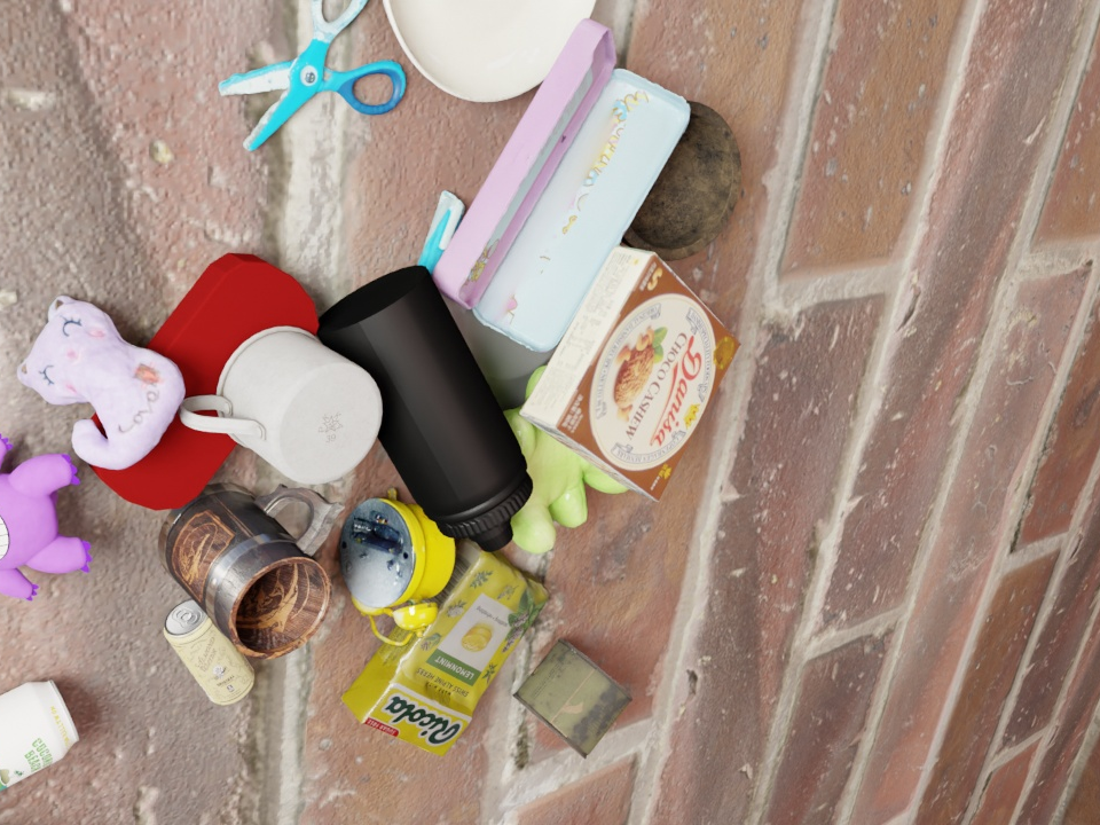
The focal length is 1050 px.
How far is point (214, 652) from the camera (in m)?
0.741
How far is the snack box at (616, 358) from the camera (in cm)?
78.6
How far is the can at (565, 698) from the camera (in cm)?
100.5
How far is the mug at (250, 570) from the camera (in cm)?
70.7
